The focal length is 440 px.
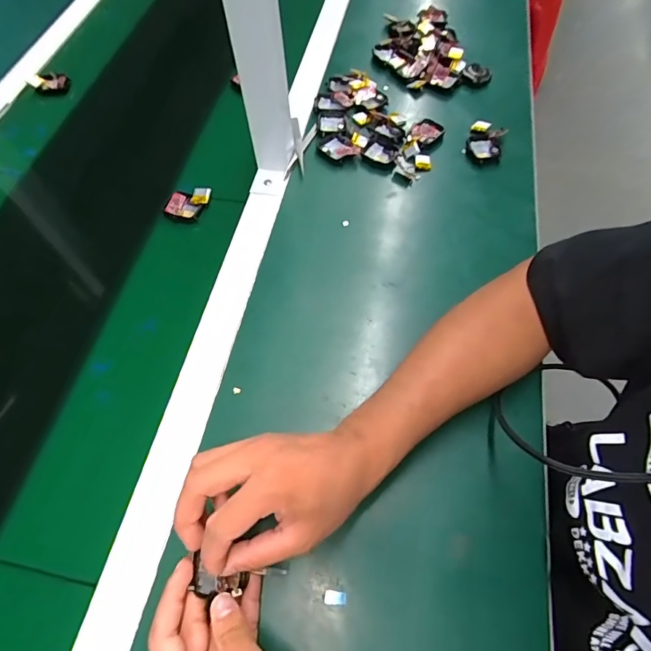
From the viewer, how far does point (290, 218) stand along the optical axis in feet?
1.69

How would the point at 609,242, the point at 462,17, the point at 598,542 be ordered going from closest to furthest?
the point at 598,542 → the point at 609,242 → the point at 462,17

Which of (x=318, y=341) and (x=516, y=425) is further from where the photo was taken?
(x=318, y=341)

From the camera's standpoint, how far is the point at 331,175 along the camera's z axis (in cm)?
54.4

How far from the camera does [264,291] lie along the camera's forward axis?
469 mm

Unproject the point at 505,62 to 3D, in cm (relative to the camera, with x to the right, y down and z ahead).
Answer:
(26.2, -38.2, 64.4)

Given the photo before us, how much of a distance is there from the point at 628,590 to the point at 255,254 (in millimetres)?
409

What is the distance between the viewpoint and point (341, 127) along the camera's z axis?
0.57 metres

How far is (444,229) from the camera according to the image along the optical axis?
0.50 m

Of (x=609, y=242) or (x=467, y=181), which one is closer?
(x=609, y=242)

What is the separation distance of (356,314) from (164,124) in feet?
1.93

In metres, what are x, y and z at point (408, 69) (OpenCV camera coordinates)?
(0.117, -0.358, 0.618)

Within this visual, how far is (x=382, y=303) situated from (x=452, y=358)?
12.2 cm

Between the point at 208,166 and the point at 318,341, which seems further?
the point at 208,166

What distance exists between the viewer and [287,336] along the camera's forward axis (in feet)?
1.46

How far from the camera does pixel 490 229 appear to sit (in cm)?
50.2

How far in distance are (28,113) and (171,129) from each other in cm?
23.0

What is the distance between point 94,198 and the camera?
2.908 feet

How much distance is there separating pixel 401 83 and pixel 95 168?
0.59 metres

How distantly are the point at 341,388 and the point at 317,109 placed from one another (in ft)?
1.28

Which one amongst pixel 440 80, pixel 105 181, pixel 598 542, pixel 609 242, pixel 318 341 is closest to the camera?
pixel 598 542

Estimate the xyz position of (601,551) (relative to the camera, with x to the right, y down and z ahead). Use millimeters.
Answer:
(170, 139, 272)

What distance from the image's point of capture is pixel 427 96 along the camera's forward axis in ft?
1.98
